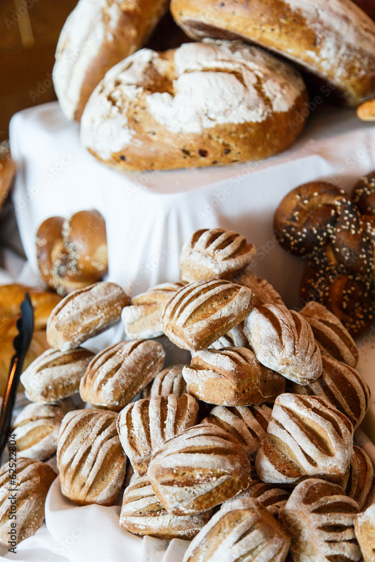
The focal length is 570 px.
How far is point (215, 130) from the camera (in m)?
0.740
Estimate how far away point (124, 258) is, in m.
0.798
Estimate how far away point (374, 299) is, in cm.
80.2
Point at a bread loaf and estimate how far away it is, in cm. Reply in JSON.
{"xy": [195, 107], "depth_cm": 73.9}
